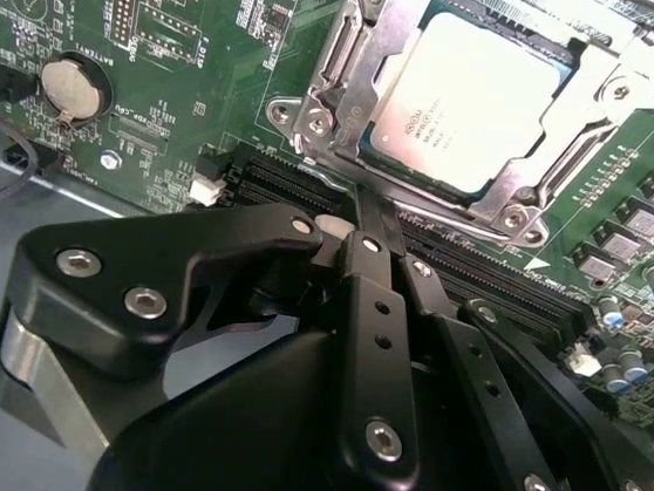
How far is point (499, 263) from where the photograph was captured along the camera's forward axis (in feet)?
0.550

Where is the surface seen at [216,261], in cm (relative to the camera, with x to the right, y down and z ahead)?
(-2.1, 0.3, 8.9)

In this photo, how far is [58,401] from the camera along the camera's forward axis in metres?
0.068

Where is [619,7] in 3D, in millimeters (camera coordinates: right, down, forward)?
(74, -60, 113)

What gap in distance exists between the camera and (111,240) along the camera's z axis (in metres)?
0.079

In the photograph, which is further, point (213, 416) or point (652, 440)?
point (652, 440)

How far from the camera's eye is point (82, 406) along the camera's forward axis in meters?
0.064

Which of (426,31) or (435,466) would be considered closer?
(435,466)

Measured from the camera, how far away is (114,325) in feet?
0.215

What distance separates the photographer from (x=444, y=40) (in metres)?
0.120

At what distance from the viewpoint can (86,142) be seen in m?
0.171

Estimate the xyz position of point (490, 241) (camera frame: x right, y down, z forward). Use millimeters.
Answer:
(58, -1, 163)

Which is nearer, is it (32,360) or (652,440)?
(32,360)

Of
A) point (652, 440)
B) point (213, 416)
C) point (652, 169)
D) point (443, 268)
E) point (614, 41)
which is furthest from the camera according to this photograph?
point (652, 440)

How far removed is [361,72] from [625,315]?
13.1cm

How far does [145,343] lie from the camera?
6.6 cm

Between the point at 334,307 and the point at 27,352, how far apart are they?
0.055 m

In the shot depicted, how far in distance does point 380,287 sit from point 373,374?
28mm

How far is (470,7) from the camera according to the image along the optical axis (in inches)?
4.57

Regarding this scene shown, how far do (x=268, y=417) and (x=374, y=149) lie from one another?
98 mm

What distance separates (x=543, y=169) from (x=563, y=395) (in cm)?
7.1

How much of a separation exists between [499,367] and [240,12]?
11.9 cm

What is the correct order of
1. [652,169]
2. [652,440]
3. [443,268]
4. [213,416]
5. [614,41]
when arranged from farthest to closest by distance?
[652,440], [443,268], [652,169], [614,41], [213,416]
